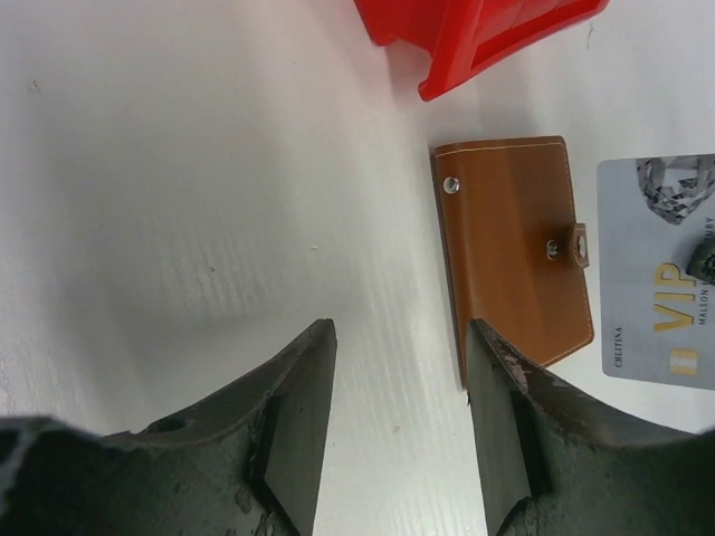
(1) Please report the distance between the fingertips and the wallet. Use centimetres. Round it. Number only.
Solution: 8
(2) Please report the distance between the fingertips and the red plastic bin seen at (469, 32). Use centimetres. Round it. Number only.
Solution: 9
(3) Please report the distance between the fingertips and the silvery credit card. Use centimetres. Round it. Number only.
Solution: 10
